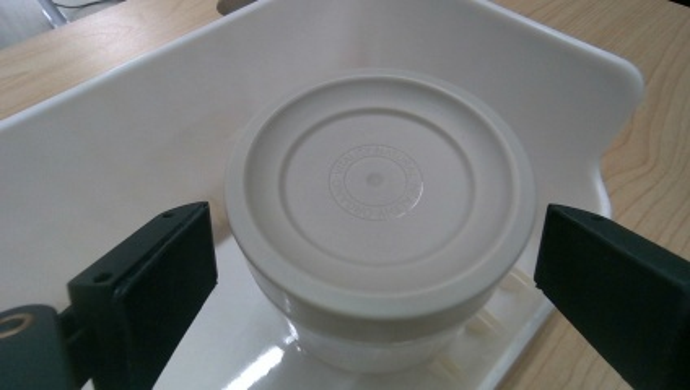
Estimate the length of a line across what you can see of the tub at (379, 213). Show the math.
True size ~ 7.8 cm
Edge pixels: (276, 304), (480, 100)
Size in pixels = sqrt((480 - 276)**2 + (304 - 100)**2) = 288 px
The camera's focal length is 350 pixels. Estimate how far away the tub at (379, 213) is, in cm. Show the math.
Distance from the camera = focal length * true size / size in pixels = 350 * 7.8 / 288 = 9.5 cm
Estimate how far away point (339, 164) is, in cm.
9.8
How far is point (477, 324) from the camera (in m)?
0.155
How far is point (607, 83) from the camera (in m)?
0.114
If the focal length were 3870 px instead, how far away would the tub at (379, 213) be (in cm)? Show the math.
Distance from the camera = focal length * true size / size in pixels = 3870 * 7.8 / 288 = 104.8 cm
